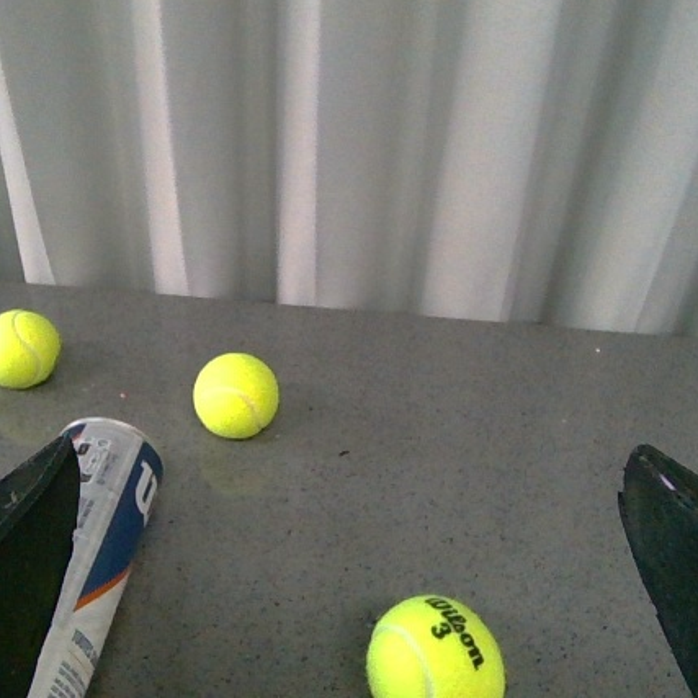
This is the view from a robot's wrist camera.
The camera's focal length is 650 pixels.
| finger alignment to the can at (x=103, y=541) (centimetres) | 11.2 to the left, then 22.5 down |
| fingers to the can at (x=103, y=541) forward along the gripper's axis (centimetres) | 17.6 |
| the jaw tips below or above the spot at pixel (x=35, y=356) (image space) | below |
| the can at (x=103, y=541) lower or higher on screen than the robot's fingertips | lower |
